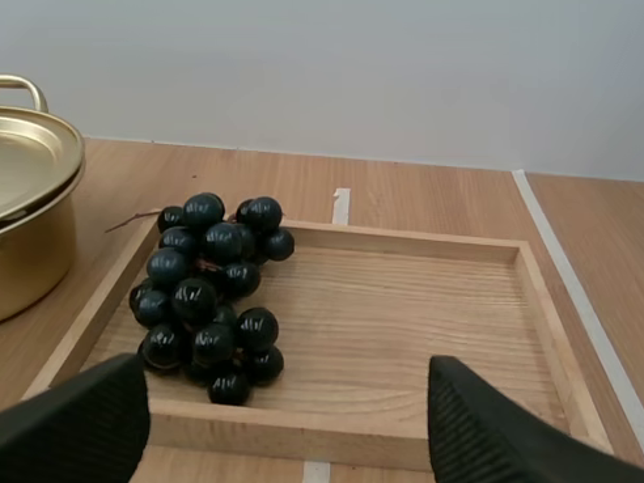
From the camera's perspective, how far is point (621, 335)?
1.003 ft

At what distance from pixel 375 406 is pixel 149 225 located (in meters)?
0.192

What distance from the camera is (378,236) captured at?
34.2cm

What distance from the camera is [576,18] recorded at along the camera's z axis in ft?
1.309

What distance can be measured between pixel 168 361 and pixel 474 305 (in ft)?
0.596

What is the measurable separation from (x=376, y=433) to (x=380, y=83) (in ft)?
1.042

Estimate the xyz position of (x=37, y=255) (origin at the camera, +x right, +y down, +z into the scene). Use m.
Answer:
(-0.158, 0.008, 0.287)

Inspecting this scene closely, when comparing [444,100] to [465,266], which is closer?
[465,266]

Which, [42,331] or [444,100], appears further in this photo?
[444,100]

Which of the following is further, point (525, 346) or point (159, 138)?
point (159, 138)

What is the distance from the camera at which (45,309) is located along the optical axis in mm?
307

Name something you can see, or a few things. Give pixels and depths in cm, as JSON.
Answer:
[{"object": "tray", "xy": [420, 313], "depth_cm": 30.4}]

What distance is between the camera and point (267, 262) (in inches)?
13.31

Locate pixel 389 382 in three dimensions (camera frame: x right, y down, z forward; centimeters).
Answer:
(3.5, 7.3, 26.1)

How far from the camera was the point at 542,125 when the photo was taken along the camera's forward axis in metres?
0.453

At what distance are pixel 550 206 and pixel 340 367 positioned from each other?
0.873ft

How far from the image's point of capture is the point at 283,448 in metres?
0.229

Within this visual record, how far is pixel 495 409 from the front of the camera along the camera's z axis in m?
0.086
